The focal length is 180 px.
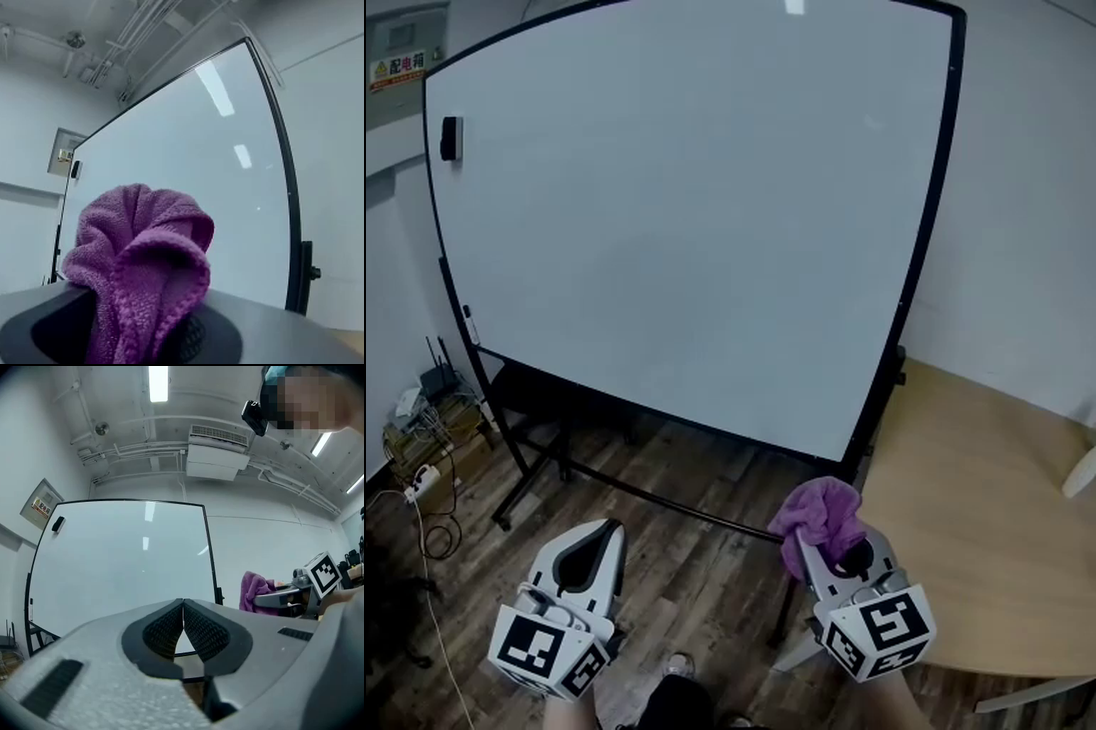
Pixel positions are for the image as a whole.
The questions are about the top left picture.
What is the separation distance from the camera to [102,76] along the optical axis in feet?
6.53

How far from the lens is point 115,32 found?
1.64 m

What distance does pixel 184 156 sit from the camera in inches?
21.43

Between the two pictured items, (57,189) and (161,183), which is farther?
(57,189)

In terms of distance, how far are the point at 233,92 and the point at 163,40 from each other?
1932 mm

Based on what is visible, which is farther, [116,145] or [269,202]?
[116,145]

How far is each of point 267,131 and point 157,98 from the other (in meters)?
0.45

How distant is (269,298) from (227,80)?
55.3 centimetres

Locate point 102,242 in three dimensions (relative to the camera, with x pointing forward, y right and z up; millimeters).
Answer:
(82, -40, -32)

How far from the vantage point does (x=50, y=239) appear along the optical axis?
1479mm

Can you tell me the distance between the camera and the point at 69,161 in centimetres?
170.6

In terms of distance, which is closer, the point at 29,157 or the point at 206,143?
the point at 206,143

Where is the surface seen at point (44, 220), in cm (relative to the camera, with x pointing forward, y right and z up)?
(146.5, -140.6, -40.5)

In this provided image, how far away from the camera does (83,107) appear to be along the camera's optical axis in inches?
76.52

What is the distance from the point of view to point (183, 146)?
0.56 metres

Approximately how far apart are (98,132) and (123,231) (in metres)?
1.00

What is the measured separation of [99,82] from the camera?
206.9 centimetres
